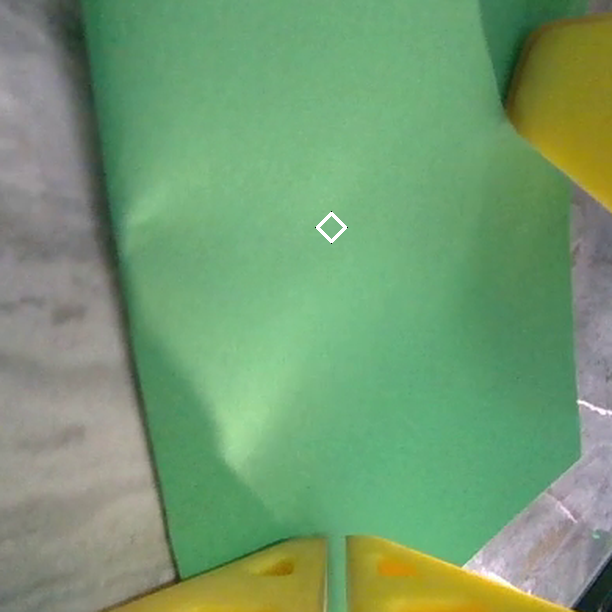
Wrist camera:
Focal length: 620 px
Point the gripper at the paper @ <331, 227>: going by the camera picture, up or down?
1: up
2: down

1

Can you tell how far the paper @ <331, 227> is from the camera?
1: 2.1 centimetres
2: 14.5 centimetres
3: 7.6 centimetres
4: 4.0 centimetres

3

